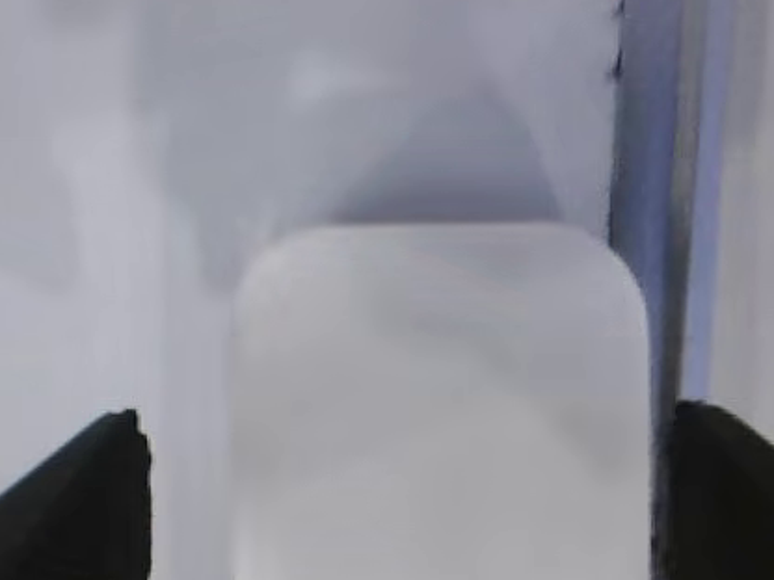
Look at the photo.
From the tips of the fingers, how far is it to the eraser @ (436, 493)? Roughly is fine.
Answer: 0.02 meters.
